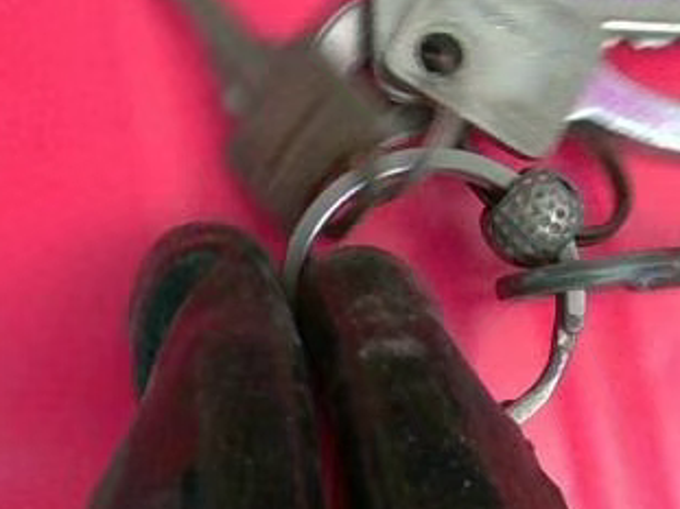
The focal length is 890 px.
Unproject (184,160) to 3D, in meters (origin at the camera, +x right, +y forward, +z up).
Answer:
(-0.021, 0.115, 0.013)

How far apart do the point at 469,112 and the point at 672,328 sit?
0.043m

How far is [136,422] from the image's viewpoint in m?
0.065

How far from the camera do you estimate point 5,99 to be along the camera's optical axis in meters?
0.114

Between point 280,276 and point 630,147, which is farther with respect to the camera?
point 630,147

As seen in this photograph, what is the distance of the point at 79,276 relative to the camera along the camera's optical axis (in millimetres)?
112

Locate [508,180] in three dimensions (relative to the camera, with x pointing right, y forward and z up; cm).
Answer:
(1.9, 10.1, 0.9)

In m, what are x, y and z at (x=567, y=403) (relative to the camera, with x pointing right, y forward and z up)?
(0.030, 0.121, -0.020)

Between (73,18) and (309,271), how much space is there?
0.177ft

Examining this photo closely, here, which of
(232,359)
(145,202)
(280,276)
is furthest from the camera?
(145,202)

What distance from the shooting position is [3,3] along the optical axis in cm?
11.6

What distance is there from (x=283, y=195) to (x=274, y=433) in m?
0.051

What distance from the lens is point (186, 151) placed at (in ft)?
0.378

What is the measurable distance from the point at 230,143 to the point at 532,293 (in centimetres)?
4.2

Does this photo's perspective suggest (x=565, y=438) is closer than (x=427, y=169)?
No

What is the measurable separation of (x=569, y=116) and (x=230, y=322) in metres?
0.061

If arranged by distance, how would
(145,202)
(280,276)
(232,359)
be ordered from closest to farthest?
(232,359) < (280,276) < (145,202)

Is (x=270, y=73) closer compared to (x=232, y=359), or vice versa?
(x=232, y=359)

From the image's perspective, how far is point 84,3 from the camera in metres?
0.116

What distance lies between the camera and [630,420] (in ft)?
0.399

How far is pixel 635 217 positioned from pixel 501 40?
0.105ft

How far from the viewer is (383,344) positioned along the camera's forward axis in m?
0.071

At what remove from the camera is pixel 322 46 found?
0.366 feet
